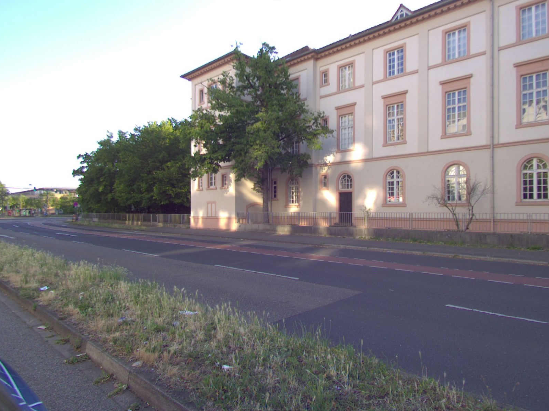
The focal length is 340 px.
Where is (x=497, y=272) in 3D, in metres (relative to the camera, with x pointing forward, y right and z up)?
(8.73, 5.74, -1.69)

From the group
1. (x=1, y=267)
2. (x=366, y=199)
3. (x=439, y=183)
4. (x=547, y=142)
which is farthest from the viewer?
(x=366, y=199)

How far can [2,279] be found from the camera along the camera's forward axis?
691 cm

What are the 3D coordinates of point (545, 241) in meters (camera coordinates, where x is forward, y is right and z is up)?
(12.79, 10.23, -1.34)

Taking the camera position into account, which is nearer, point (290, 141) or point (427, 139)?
point (427, 139)

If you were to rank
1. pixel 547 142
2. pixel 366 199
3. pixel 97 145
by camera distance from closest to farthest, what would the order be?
pixel 547 142, pixel 366 199, pixel 97 145

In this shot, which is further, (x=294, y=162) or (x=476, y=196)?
(x=294, y=162)

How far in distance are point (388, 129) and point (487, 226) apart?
8.25m

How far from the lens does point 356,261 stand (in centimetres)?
1081

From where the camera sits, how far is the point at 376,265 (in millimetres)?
9782

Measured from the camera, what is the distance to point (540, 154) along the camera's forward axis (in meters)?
16.2

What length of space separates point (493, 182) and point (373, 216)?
23.0 ft

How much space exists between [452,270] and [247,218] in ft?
55.0

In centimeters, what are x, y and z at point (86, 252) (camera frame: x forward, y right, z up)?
(1281, -697, -170)

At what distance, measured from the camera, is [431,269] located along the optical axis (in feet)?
30.5

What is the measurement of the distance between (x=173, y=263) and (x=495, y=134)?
55.8ft

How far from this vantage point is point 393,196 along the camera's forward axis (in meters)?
25.6

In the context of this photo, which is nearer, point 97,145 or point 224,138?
point 224,138

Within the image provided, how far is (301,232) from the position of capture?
2085cm

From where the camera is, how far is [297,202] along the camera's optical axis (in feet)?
86.3

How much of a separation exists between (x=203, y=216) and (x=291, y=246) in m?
13.4

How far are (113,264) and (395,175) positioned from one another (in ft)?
56.2

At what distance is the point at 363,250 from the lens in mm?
14581
